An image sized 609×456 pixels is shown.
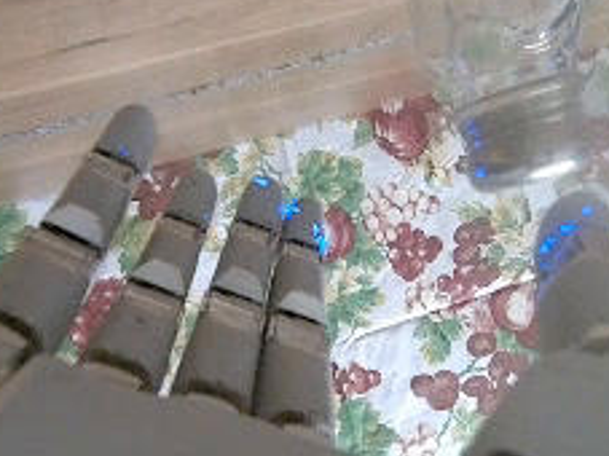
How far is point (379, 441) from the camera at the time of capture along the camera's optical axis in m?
0.656

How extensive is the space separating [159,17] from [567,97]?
169mm

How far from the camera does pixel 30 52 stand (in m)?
0.249

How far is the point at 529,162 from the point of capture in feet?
0.529

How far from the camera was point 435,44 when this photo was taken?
0.556 feet

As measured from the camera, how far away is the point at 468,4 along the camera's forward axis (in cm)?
16.0

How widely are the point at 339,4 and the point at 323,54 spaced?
85 millimetres

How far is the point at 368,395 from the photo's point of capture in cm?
65.7

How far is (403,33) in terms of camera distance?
15.84 inches

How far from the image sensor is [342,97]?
55.7 centimetres

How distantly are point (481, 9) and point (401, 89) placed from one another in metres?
0.457

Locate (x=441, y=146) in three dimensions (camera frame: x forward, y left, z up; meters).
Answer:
(0.686, -0.154, 0.085)

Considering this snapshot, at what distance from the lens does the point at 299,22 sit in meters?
0.315

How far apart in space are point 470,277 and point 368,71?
0.972 feet

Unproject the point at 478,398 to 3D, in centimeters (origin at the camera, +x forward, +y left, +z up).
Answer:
(67.0, -19.5, -17.7)

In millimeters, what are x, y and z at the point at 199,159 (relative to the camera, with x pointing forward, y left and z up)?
(647, 113, 67)
